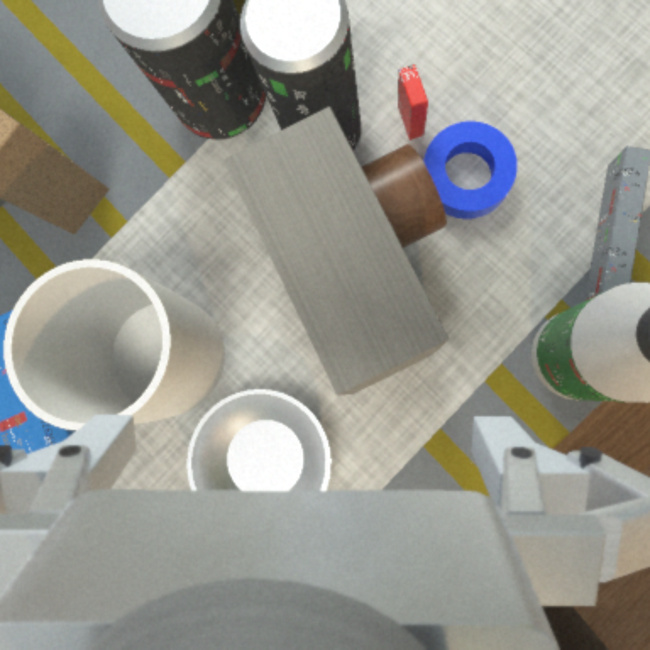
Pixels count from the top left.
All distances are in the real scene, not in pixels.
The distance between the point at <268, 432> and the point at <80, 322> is 134 millimetres.
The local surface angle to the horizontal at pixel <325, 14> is 0°.
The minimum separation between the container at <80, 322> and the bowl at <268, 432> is 10 millimetres.
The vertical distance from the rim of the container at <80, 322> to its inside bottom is 109 millimetres.
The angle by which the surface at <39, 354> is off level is 90°.
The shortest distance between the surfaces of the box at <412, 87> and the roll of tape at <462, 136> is 10 millimetres.
